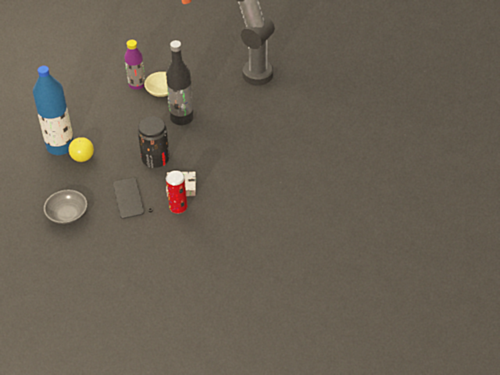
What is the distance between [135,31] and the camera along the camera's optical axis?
330.9 centimetres

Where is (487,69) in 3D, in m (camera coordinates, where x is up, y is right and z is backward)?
(0.394, 0.794, -3.161)

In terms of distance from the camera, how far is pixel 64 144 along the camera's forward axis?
289.0 cm

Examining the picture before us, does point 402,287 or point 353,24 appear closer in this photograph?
point 402,287

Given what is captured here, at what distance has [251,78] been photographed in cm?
309.8

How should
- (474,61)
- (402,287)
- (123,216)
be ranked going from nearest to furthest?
(402,287)
(123,216)
(474,61)

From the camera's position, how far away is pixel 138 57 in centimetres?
302.3

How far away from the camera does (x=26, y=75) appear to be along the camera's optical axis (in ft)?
10.373

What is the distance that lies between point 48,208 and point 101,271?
27.8 cm

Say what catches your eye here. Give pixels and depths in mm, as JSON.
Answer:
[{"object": "bottle", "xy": [134, 66], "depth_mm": 3037}]

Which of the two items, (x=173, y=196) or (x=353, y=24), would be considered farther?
(x=353, y=24)

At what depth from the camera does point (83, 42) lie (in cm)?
327.2

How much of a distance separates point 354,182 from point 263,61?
21.07 inches

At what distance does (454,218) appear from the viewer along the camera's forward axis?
2.736 meters

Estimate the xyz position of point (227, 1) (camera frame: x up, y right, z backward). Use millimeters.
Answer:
(675, -81, -3419)

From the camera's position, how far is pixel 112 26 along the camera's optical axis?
3330 millimetres

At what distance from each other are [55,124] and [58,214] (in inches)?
10.86

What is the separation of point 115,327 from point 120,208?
1.338ft
